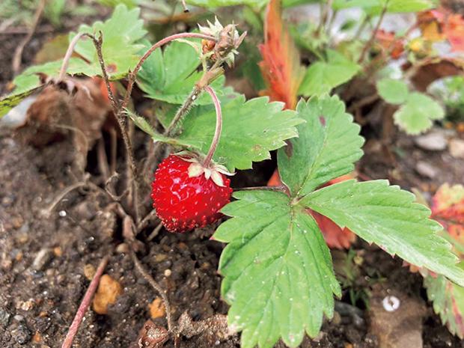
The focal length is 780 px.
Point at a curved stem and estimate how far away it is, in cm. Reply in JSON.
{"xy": [150, 52], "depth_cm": 13.9}
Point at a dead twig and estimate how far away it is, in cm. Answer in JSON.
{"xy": [121, 126], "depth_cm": 14.7}
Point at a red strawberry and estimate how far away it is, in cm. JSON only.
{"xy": [188, 193], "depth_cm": 14.2}
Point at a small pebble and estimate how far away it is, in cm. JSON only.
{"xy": [431, 141], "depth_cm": 23.4}
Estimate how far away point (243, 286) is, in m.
0.14
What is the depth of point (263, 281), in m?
0.14
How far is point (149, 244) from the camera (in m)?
0.17
